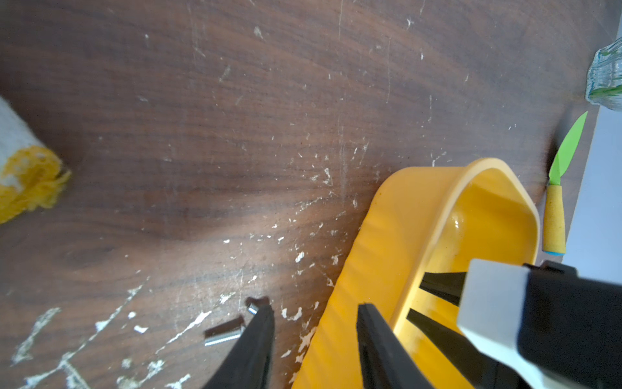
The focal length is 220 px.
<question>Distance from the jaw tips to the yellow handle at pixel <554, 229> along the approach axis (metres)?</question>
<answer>That'd be 0.215 m.</answer>
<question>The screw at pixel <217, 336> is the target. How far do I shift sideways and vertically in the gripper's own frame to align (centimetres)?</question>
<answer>Move the gripper 5.9 cm to the left and 4.6 cm down.</answer>
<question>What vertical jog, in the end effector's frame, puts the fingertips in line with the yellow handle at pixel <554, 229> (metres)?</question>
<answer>Move 0.113 m down.</answer>
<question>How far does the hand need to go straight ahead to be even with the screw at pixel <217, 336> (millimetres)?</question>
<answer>The screw at pixel <217, 336> is 19 mm ahead.</answer>
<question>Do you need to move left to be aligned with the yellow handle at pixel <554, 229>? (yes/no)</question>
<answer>no</answer>
